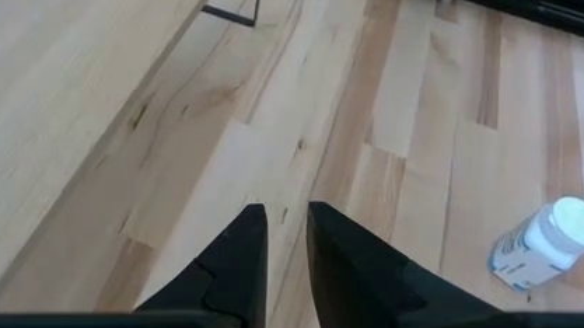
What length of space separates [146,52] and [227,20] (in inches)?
10.52

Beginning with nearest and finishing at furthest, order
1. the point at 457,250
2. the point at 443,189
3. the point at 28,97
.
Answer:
the point at 28,97 → the point at 457,250 → the point at 443,189

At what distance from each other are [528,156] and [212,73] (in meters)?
0.34

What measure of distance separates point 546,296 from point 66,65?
1.363 feet

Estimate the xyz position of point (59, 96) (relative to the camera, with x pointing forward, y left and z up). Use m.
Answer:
(0.244, 0.133, 0.039)

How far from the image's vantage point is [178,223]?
37.5cm

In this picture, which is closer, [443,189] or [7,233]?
[7,233]

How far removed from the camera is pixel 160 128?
1.386 ft

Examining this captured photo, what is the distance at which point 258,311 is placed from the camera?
7.5 centimetres

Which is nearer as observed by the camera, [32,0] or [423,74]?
[32,0]

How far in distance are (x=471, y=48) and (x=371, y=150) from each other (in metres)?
0.22

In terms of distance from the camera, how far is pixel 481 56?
0.57m

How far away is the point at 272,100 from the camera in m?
0.47

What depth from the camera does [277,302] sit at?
357mm

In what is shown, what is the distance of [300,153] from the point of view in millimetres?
438

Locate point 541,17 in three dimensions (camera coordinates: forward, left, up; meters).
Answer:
(0.622, -0.325, 0.193)

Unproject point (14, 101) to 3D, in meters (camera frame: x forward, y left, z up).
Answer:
(0.236, 0.155, 0.035)

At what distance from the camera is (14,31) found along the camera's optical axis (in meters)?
0.26

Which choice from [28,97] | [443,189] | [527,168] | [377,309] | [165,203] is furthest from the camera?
[527,168]

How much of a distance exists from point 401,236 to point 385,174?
6.3 centimetres

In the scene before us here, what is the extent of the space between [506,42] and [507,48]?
0.01m

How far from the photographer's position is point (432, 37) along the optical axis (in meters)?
0.57

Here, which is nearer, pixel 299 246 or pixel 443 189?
pixel 299 246
